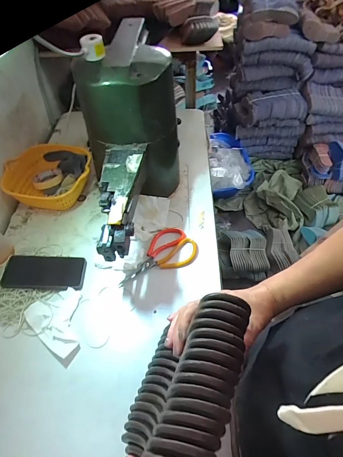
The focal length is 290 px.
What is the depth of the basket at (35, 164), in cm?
76.5
